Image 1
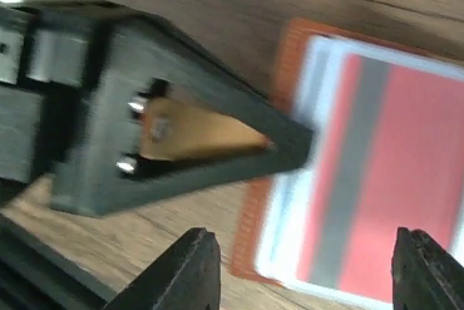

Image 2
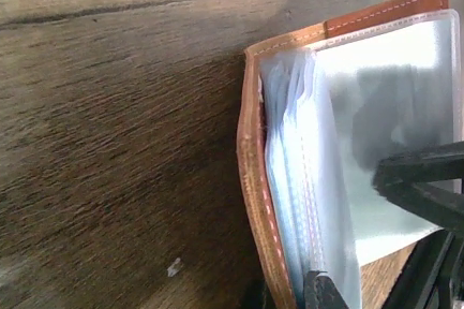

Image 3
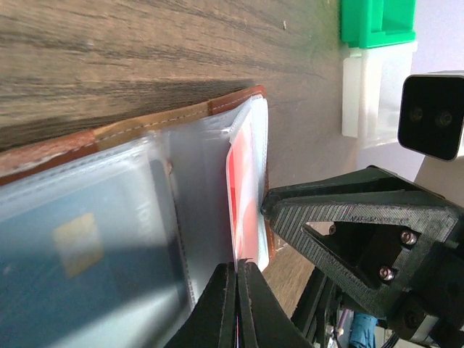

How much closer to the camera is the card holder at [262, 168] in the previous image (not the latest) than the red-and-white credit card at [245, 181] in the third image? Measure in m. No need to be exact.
0.02
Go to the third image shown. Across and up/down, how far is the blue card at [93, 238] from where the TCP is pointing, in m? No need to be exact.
0.03 to the left; 0.03 up
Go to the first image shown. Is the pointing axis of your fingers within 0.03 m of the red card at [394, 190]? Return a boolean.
false
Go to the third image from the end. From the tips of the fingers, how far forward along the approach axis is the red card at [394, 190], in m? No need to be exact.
0.08
